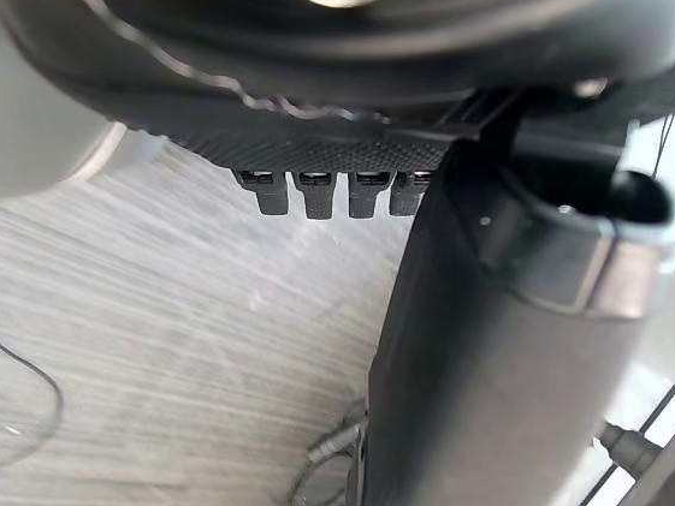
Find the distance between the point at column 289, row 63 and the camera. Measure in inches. 1.8 inches
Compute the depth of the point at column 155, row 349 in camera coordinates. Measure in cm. 70.5 centimeters
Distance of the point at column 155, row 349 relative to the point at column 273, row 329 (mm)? 243 millimeters
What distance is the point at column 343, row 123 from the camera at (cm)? 6.0 centimeters
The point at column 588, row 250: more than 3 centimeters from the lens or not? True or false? true
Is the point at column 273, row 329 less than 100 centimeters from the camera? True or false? true
